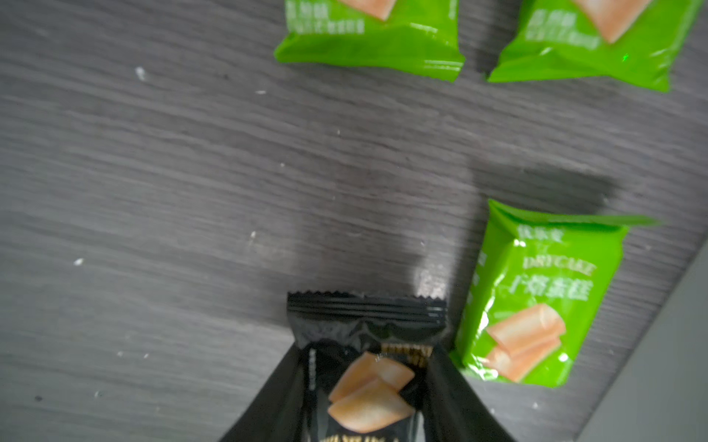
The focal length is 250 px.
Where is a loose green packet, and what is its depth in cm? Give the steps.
Pixel: (537, 305)
Edges: (529, 383), (572, 215)
Span in pixels = sqrt((572 - 529)^2 + (383 - 215)^2) = 173 px
Actual span: about 6.7 cm
Distance from the camera = focal length * actual span / span in pixels = 250 * 6.7 / 173 = 9.7 cm
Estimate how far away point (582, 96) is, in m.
0.081
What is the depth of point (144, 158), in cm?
8.3
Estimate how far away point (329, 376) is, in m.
0.071
